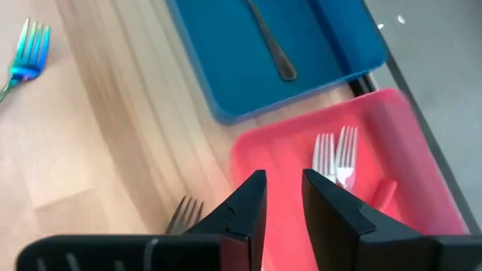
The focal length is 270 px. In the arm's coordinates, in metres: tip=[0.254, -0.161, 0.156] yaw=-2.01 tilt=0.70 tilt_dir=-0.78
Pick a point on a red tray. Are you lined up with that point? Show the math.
Red tray: pixel (395, 140)
Going straight down, the gripper lands at: (228, 199)
Offset right in the picture: about 0.173 m
Offset up in the picture: about 0.062 m
Picture right, in the arm's axes = (cos(yaw), sin(yaw)) = (cos(-2.01), sin(-2.01)) = (-0.425, -0.905)
Picture up, in the arm's axes = (-sin(yaw), cos(yaw)) = (0.905, -0.425)
Move = offset right * picture right + offset up * picture up = 0.173 * (-0.425, -0.905) + 0.062 * (0.905, -0.425) = (-0.017, -0.183) m
Target = tip + move = (0.254, -0.161) + (-0.017, -0.183) = (0.237, -0.344) m
Length of the move = sqrt((-0.017)^2 + (-0.183)^2) = 0.184 m
Lined up (within 0.02 m)? 0.184 >= 0.02, so no
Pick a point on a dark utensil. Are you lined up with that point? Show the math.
Dark utensil: pixel (264, 29)
Going straight down, the gripper lands at: (228, 199)
Offset right in the picture: about 0.033 m
Offset up in the picture: about 0.192 m
Picture right, in the arm's axes = (cos(yaw), sin(yaw)) = (cos(-2.01), sin(-2.01)) = (-0.425, -0.905)
Picture up, in the arm's axes = (-sin(yaw), cos(yaw)) = (0.905, -0.425)
Move = offset right * picture right + offset up * picture up = 0.033 * (-0.425, -0.905) + 0.192 * (0.905, -0.425) = (0.160, -0.111) m
Target = tip + move = (0.254, -0.161) + (0.160, -0.111) = (0.414, -0.272) m
Length of the move = sqrt(0.160^2 + (-0.111)^2) = 0.195 m
Lined up (within 0.02 m)? 0.195 >= 0.02, so no
